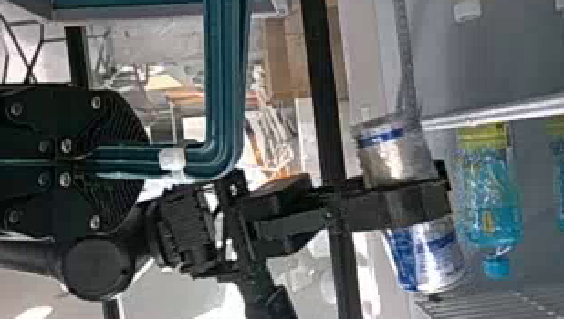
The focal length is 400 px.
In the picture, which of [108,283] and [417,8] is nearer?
[108,283]

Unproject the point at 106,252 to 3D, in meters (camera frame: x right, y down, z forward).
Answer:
(-0.169, 0.090, 0.374)

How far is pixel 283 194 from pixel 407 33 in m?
0.444

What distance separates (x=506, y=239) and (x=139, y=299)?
677mm

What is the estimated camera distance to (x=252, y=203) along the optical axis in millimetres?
336

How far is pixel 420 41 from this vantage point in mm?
656

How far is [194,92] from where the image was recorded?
2.730 feet

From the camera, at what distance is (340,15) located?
0.676 metres

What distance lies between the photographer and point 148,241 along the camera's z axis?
40.6 centimetres

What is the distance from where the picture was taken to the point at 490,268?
0.525m

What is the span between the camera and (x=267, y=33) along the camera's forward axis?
29.85 inches

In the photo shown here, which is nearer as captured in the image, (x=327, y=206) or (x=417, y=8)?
(x=327, y=206)

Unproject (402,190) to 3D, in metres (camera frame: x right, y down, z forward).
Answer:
(0.080, 0.021, 0.266)

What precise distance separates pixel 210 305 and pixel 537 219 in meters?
0.615

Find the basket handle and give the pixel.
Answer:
[227,64]

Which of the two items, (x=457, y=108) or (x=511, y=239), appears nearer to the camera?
(x=511, y=239)

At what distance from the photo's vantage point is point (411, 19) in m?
0.656

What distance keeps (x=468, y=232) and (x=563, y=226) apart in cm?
12.4
